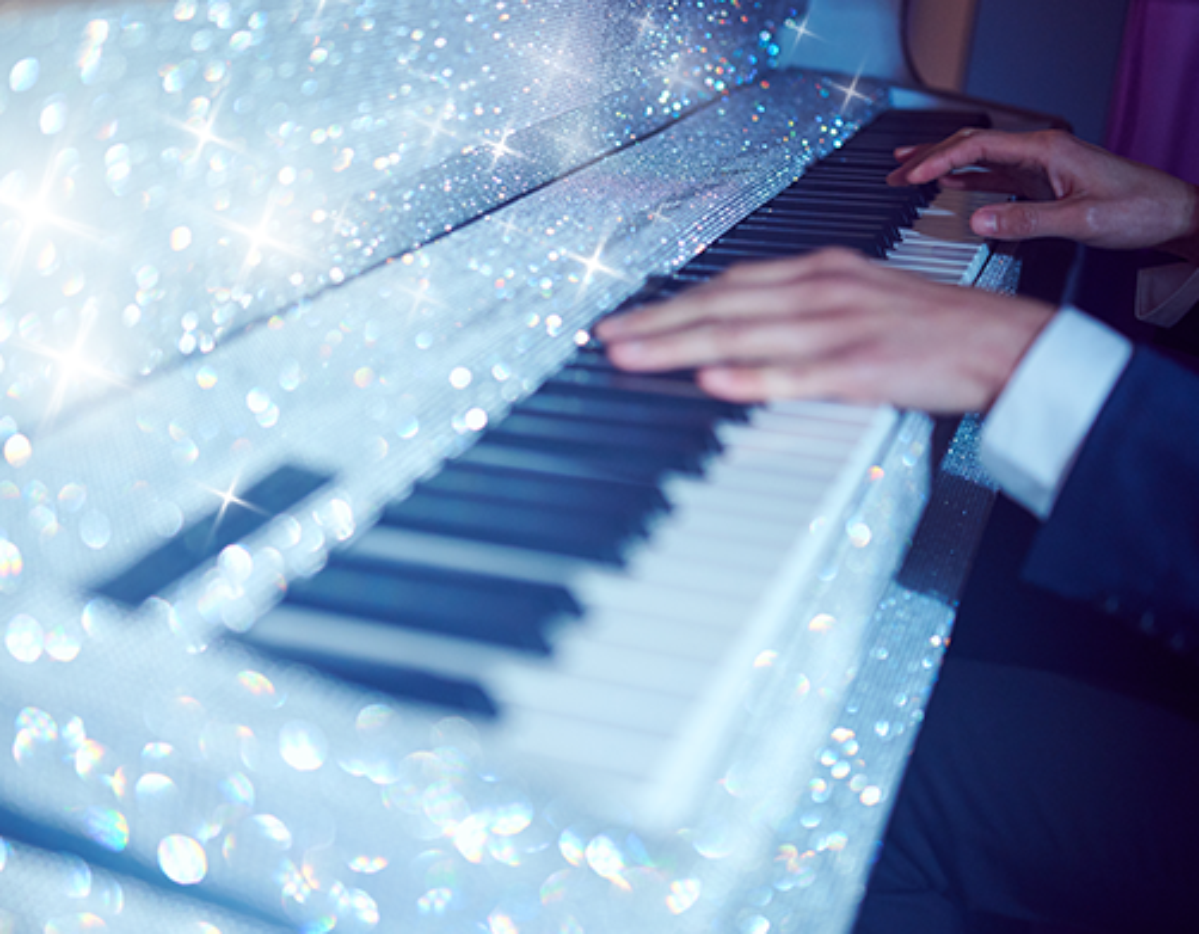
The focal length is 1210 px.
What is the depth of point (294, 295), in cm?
47.0
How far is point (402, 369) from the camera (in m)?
0.458
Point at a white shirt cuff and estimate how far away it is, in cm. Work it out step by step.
Pixel: (1052, 407)
Endpoints: (1009, 495), (1095, 321)
Span in pixels = sqrt((1095 - 1009)^2 + (495 - 321)^2) = 194 px
Physical span: about 7.5 cm
Distance from the camera = focal length * physical span / span in pixels = 1210 * 7.5 / 194 = 46.8 cm
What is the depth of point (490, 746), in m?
0.340
